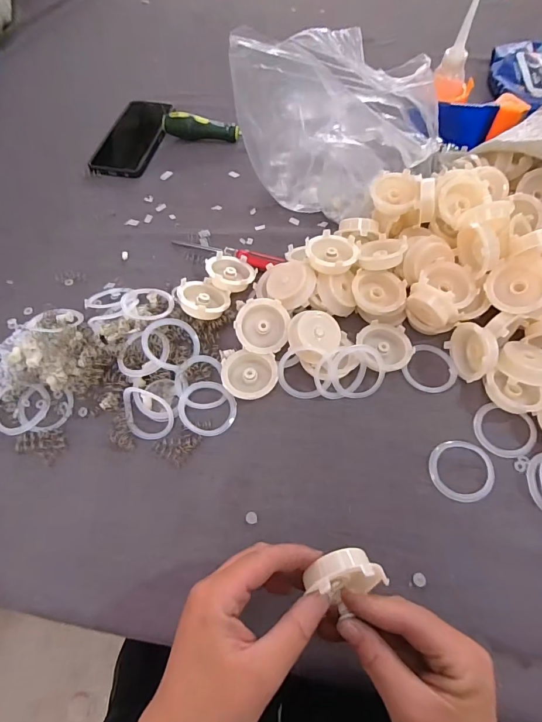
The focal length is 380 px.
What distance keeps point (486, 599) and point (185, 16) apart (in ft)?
3.60

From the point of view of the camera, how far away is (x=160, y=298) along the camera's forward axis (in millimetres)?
422

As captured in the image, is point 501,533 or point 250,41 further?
point 250,41

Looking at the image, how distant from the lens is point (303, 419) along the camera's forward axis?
361 millimetres

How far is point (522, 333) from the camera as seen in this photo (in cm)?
38.3

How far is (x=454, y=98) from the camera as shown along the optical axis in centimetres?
53.9

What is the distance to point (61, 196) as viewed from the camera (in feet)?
1.72

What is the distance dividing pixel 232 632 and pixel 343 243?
34.3 cm

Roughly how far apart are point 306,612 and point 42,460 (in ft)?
0.86

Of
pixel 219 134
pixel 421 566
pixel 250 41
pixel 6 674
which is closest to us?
pixel 421 566

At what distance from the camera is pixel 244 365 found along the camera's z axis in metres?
0.38

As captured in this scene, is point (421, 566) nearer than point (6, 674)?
Yes

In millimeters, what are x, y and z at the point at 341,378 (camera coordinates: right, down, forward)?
(68, 17, 370)

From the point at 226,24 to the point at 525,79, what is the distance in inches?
23.36

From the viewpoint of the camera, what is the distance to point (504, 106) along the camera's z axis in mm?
513

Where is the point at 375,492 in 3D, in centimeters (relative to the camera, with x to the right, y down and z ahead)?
(9.0, 11.3, 32.7)

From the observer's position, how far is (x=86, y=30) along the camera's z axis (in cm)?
75.4

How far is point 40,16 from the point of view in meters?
0.78

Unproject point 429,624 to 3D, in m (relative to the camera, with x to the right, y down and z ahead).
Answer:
(0.089, 0.148, 0.214)

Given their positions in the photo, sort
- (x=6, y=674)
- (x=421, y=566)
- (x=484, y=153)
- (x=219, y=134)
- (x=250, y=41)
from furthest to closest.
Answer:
1. (x=6, y=674)
2. (x=219, y=134)
3. (x=484, y=153)
4. (x=250, y=41)
5. (x=421, y=566)

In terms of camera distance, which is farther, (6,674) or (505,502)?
(6,674)

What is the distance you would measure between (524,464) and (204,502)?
0.919 feet

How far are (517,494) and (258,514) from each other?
0.22 m
